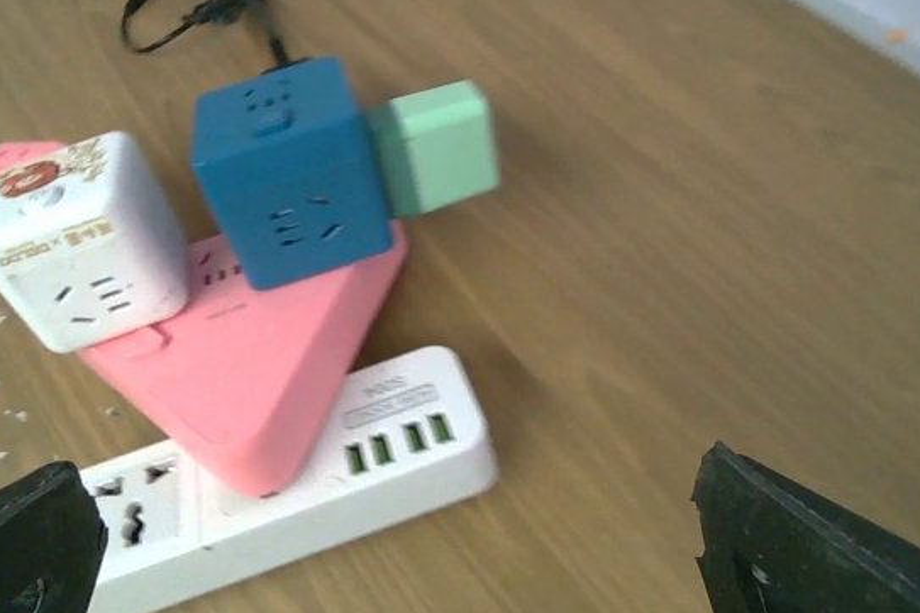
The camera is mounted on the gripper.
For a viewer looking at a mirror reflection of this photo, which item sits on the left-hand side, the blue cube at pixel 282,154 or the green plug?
the green plug
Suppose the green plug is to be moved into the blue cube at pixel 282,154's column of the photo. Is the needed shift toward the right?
no
